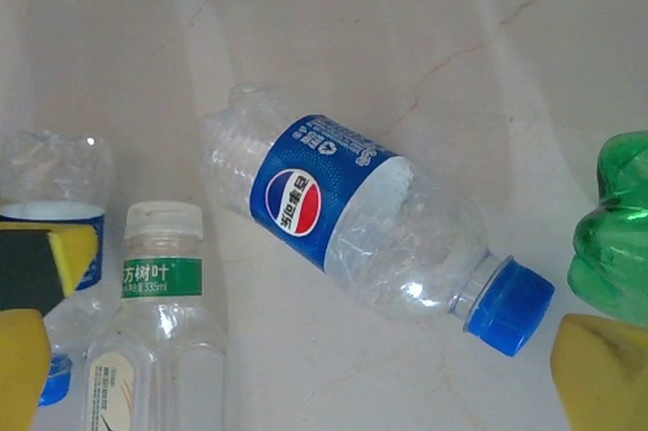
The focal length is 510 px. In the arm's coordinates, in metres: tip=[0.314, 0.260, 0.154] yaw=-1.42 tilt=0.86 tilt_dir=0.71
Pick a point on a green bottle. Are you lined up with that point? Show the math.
Green bottle: pixel (642, 266)
Going straight down, the gripper lands at: (453, 308)
Error right in the image ~ 0.057 m
Error up in the image ~ 0.014 m
Image right, in the arm's axes = (cos(yaw), sin(yaw)) = (cos(-1.42), sin(-1.42)) = (0.150, -0.989)
Image up, in the arm's axes = (-sin(yaw), cos(yaw)) = (0.989, 0.150)
Move = error right * image right + error up * image up = 0.057 * (0.150, -0.989) + 0.014 * (0.989, 0.150) = (0.022, -0.054) m
New position = tip + move = (0.314, 0.260) + (0.022, -0.054) = (0.336, 0.206) m
Distance to move = sqrt(0.022**2 + (-0.054)**2) = 0.058 m
Lined up (within 0.02 m)? 0.058 >= 0.02, so no
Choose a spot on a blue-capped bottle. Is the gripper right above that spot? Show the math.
Blue-capped bottle: pixel (398, 240)
Going straight down, the gripper lands at: (453, 308)
Error right in the image ~ -0.015 m
Error up in the image ~ 0.023 m
Image right, in the arm's axes = (cos(yaw), sin(yaw)) = (cos(-1.42), sin(-1.42)) = (0.150, -0.989)
Image up, in the arm's axes = (-sin(yaw), cos(yaw)) = (0.989, 0.150)
Move = error right * image right + error up * image up = -0.015 * (0.150, -0.989) + 0.023 * (0.989, 0.150) = (0.020, 0.018) m
New position = tip + move = (0.314, 0.260) + (0.020, 0.018) = (0.334, 0.278) m
Distance to move = sqrt(0.020**2 + 0.018**2) = 0.027 m
Lined up (within 0.02 m)? 0.027 >= 0.02, so no
